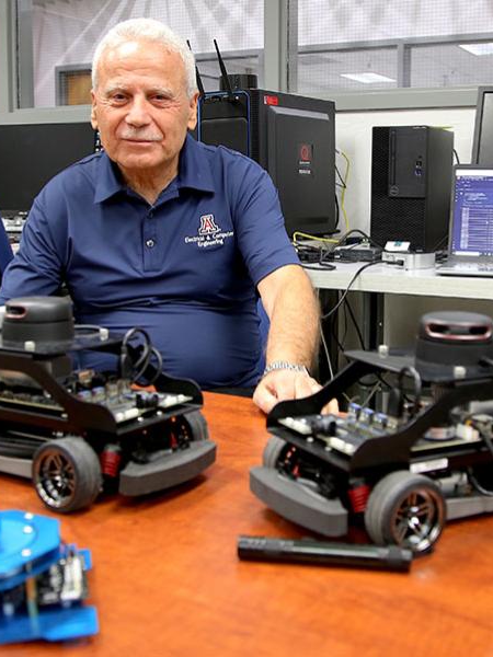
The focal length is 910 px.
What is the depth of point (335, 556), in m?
0.760
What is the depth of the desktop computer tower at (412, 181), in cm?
276.2
